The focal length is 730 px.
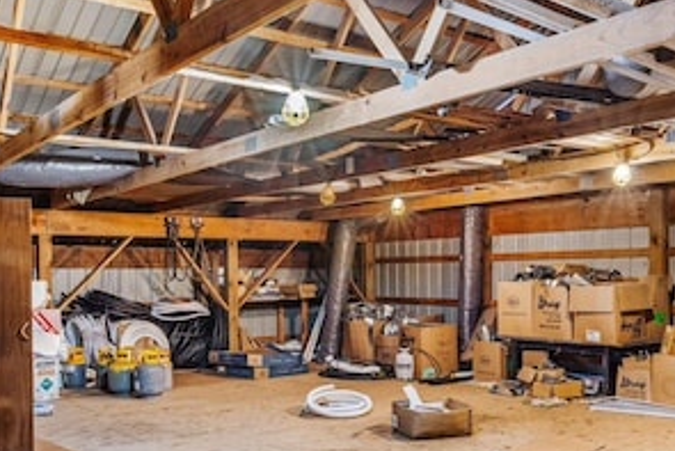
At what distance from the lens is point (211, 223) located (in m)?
9.13

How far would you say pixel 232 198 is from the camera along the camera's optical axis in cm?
790

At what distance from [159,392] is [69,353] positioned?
141 centimetres

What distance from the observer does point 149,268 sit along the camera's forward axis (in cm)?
972

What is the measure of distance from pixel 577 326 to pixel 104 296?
5.61m

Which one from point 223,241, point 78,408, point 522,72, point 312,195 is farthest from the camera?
point 223,241

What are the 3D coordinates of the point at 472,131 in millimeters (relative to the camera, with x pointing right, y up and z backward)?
(1029, 693, -5661)

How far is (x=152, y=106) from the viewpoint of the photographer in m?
6.46

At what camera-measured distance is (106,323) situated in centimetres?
874

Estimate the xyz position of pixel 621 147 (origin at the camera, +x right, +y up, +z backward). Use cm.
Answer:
(219, 58, -571)

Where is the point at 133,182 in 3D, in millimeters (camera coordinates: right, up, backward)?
(-1831, 368, -6729)

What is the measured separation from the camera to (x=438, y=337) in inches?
313

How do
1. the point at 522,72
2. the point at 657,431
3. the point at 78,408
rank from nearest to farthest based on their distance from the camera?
the point at 522,72, the point at 657,431, the point at 78,408

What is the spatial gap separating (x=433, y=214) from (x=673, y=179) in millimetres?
3643

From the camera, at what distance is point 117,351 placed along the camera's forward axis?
24.0ft

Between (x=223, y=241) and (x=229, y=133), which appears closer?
(x=229, y=133)

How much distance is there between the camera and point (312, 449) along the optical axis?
468 centimetres

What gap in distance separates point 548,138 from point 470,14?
1777mm

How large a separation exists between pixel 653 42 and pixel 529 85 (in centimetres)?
108

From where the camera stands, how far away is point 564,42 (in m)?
3.13

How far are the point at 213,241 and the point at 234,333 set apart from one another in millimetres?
1537

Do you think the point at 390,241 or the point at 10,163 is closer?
the point at 10,163

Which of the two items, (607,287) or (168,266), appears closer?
(607,287)
